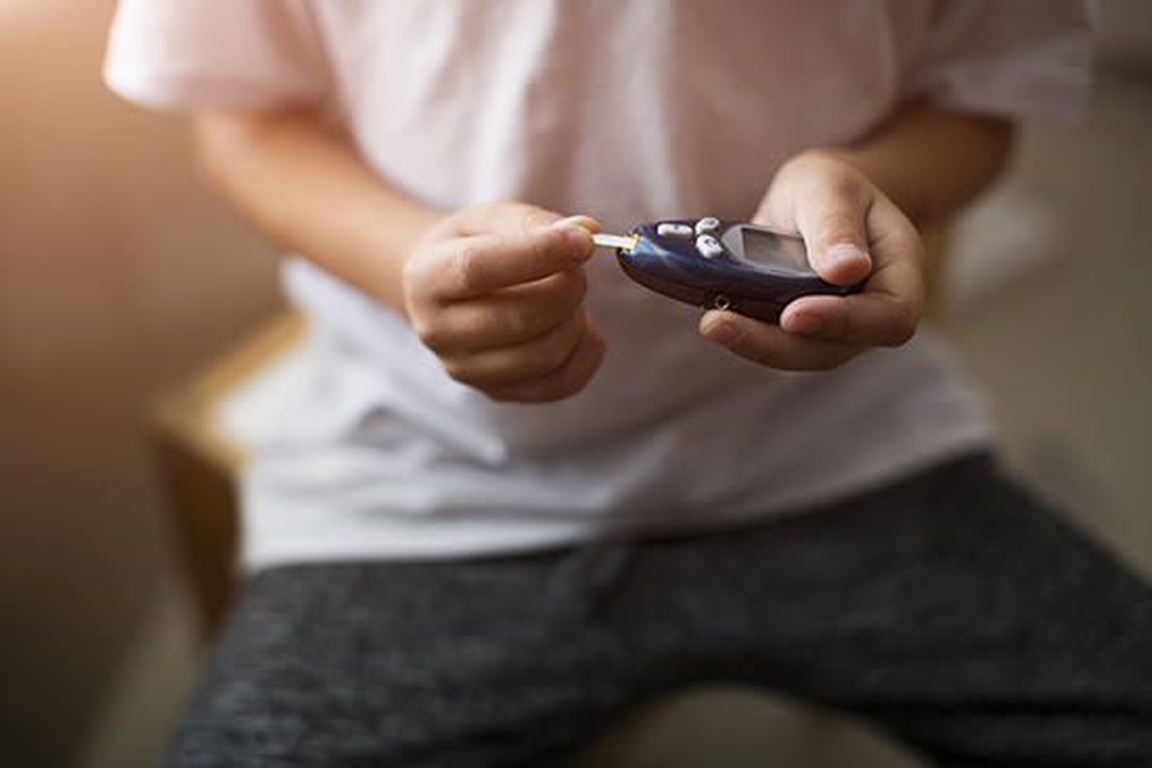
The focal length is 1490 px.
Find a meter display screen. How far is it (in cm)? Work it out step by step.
Position in the image: (767, 250)
Edge pixels: (721, 237), (809, 264)
Size in the image = √((809 − 721)² + (264 − 237)²) = 92 px
True size ≈ 3.6 cm
Depth = focal length × true size ÷ size in the image = 1490 × 3.6 ÷ 92 = 58.3 cm
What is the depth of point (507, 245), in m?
0.59
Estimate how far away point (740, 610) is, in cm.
81.4
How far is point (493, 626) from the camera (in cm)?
79.5
